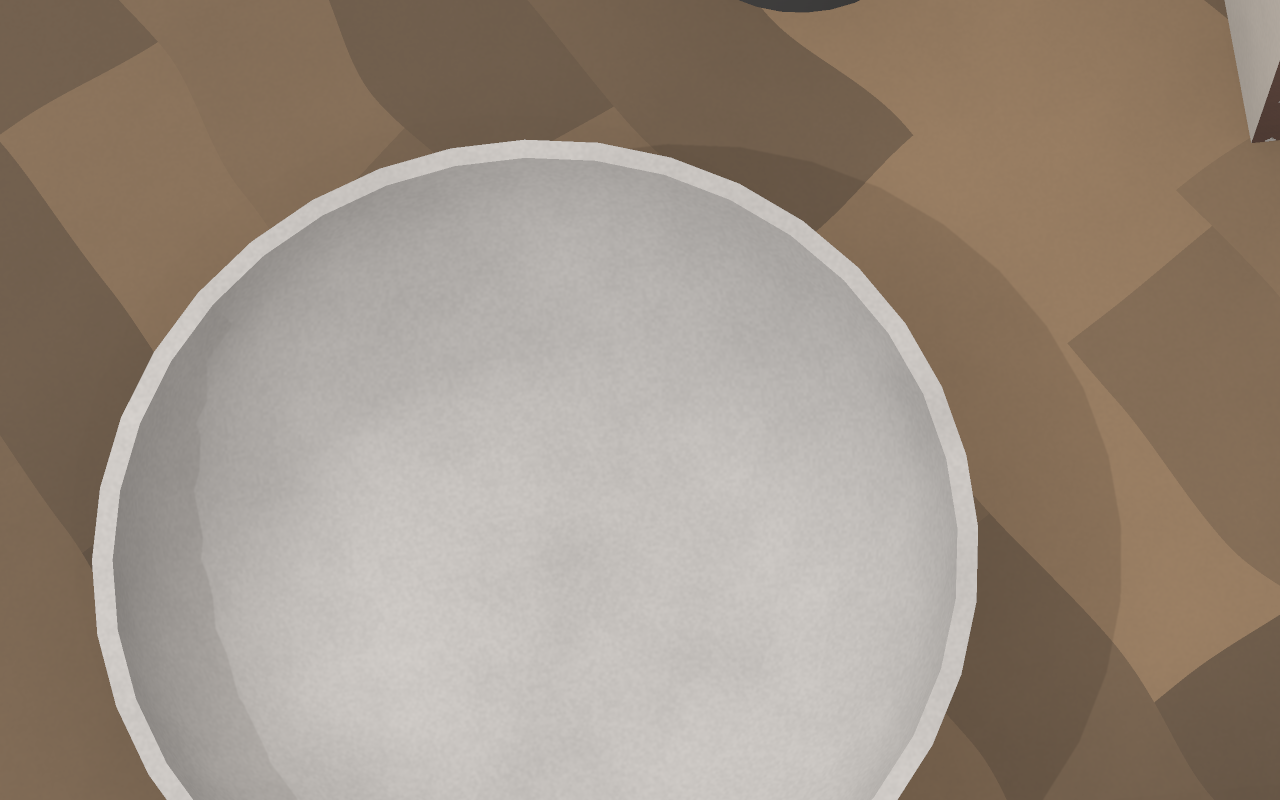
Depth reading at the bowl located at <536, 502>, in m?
0.554m
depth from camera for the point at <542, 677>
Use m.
0.544m
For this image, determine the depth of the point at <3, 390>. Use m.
0.566m
